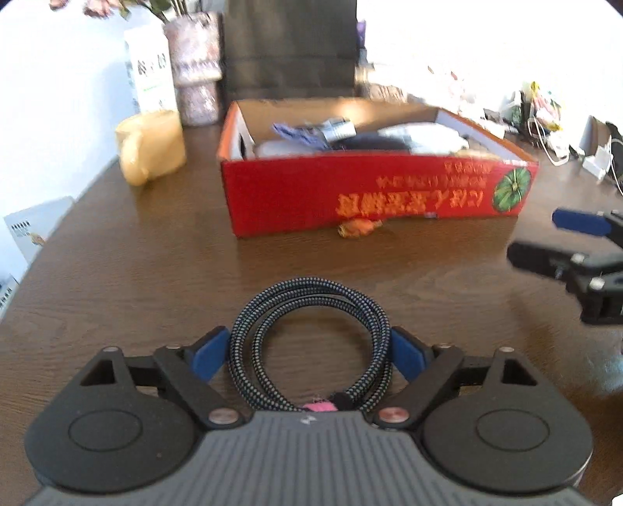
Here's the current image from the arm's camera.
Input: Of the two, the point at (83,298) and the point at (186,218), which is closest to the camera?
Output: The point at (83,298)
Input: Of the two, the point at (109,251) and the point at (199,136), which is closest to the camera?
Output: The point at (109,251)
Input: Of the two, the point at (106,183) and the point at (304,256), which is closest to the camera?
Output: The point at (304,256)
